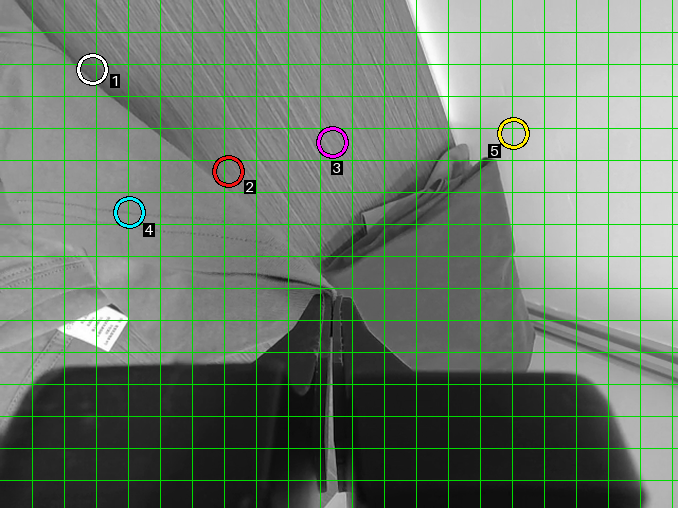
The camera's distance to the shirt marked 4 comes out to 194 millimetres.
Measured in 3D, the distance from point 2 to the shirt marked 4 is 124 millimetres.
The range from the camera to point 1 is 248 millimetres.
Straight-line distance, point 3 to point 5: 186 millimetres.
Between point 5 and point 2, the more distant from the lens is point 5.
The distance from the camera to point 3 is 357 millimetres.
